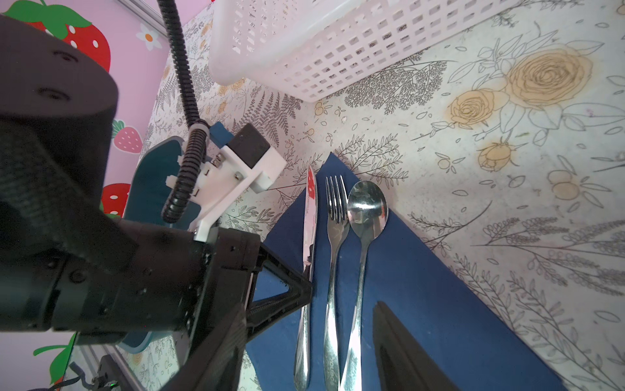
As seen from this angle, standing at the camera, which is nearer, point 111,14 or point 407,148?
point 407,148

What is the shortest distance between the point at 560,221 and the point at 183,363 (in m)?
0.22

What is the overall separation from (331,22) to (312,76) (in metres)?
0.07

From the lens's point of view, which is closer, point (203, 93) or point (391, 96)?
point (391, 96)

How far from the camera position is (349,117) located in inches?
8.85

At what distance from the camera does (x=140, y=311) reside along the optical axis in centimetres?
11.2

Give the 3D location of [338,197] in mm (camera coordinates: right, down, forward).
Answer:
(27, 6, 206)

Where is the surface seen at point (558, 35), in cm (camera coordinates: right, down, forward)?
(16.5, -9.6, 14.5)

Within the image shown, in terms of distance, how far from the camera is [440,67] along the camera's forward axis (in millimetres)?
184

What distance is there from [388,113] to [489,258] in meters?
0.13

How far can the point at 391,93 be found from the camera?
8.02 inches

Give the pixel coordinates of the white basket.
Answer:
(338, 50)

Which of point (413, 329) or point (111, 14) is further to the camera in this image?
point (111, 14)

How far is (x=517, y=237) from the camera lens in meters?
0.14

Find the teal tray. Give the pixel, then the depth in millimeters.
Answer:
(152, 189), 370 millimeters

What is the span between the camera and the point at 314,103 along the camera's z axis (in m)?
0.26

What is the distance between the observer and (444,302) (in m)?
0.15

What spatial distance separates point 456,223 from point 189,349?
175 mm

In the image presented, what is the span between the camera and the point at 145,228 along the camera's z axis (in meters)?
0.13
